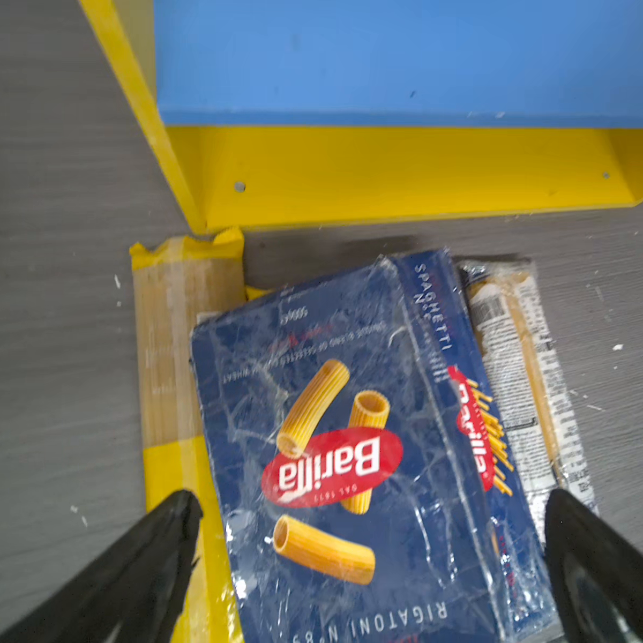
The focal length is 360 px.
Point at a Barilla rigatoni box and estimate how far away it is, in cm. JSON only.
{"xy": [340, 430], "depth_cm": 21.0}
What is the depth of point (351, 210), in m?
0.35
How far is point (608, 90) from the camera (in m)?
0.28
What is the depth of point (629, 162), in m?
0.44
